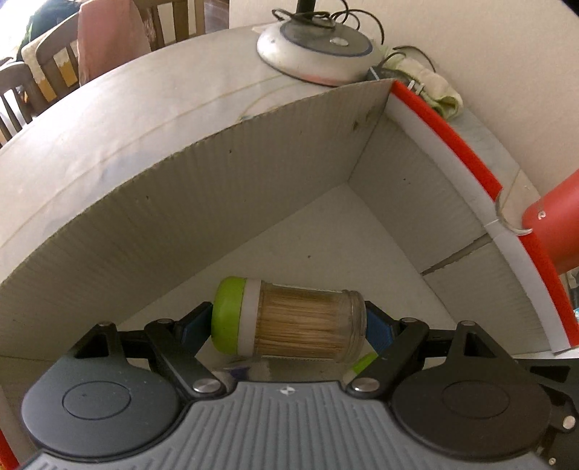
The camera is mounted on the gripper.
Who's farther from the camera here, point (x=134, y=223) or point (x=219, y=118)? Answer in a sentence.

Out of point (x=134, y=223) and point (x=219, y=118), the one further from the camera is point (x=219, y=118).

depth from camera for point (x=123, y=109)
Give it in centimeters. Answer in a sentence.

Point (x=123, y=109) appears at a camera distance of 23.6 cm.

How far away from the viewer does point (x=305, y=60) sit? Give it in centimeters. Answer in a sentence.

The camera's distance to point (x=305, y=60) comes out to 26.2 cm.

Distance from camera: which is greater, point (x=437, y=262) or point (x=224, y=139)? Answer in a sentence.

Of the two, point (x=437, y=262) and point (x=224, y=139), the farther is point (x=437, y=262).

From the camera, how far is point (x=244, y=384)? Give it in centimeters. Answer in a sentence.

In this image, the depth of point (x=244, y=384) is roughly 6.1 cm.

